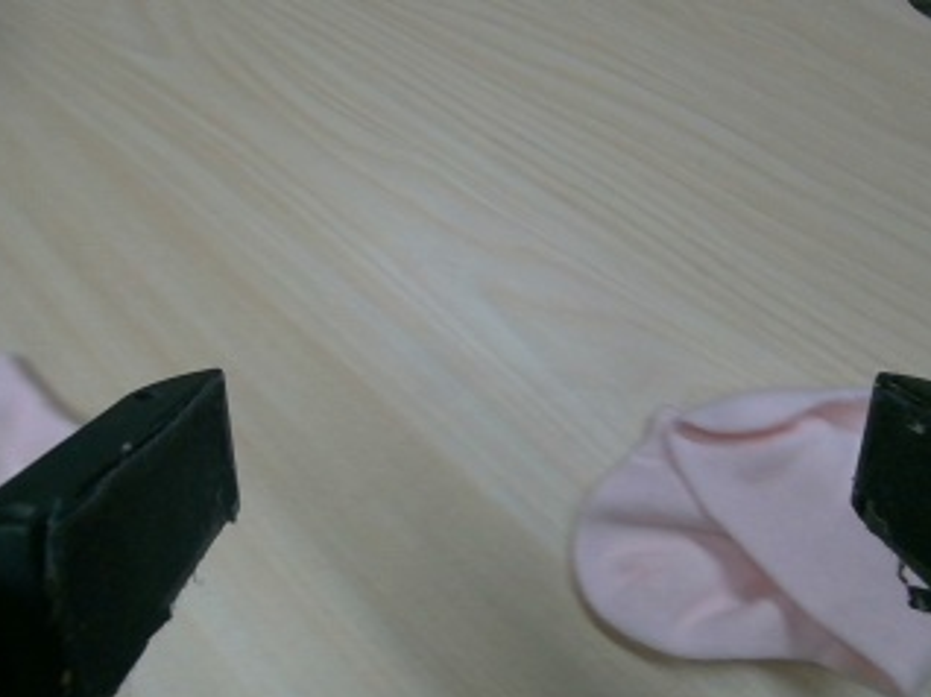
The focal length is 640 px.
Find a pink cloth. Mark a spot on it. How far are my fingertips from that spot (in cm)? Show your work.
Where the fingertips would meet: pixel (535, 388), depth ~ 11.2 cm
Pink cloth: pixel (733, 563), depth ~ 17.9 cm
Ahead = object depth - fingertip depth = 17.9 - 11.2 = 6.7 cm
Right of the fingertips ~ 6.1 cm
Down from the fingertips ~ 5.4 cm
Total distance = sqrt(ahead**2 + right**2 + down**2) = sqrt(6.7**2 + 6.1**2 + 5.4**2) = 10.5 cm
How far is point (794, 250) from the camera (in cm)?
23.1
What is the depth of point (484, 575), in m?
0.179
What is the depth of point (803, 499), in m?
0.187
